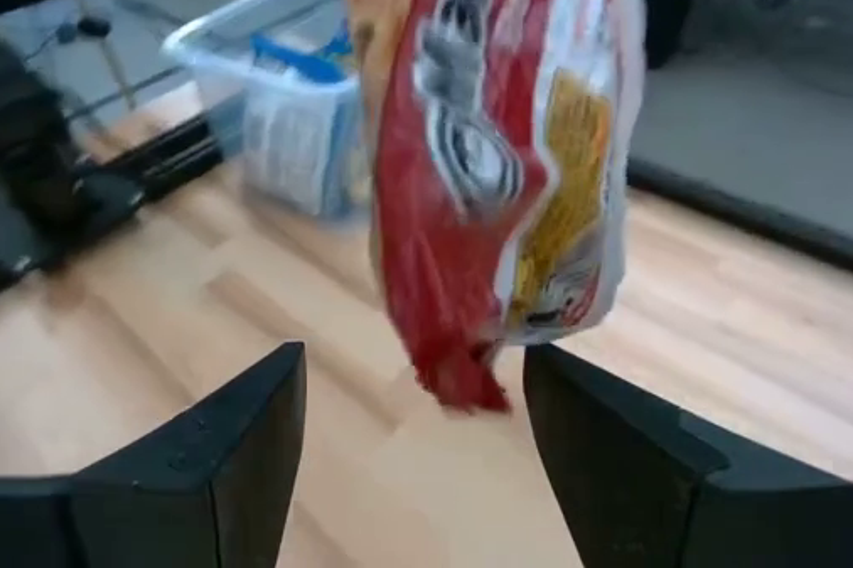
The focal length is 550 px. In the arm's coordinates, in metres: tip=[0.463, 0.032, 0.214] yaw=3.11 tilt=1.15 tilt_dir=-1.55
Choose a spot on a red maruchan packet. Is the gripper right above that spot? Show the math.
Red maruchan packet: pixel (499, 42)
Spot straight below the gripper: (423, 360)
Error right in the image ≈ 0.015 m
Error up in the image ≈ 0.016 m
Image right, in the arm's axes = (cos(yaw), sin(yaw)) = (cos(3.11), sin(3.11)) = (-1.000, 0.032)
Image up, in the arm's axes = (-sin(yaw), cos(yaw)) = (-0.032, -1.000)
Move = error right × image right + error up × image up = 0.015 × (-1.000, 0.032) + 0.016 × (-0.032, -1.000) = (-0.016, -0.016) m
Target = tip + move = (0.463, 0.032) + (-0.016, -0.016) = (0.447, 0.016) m
Distance to move = √((-0.016)² + (-0.016)²) = 0.023 m
Lined up (within 0.02 m)? 0.023 ≥ 0.02, so no
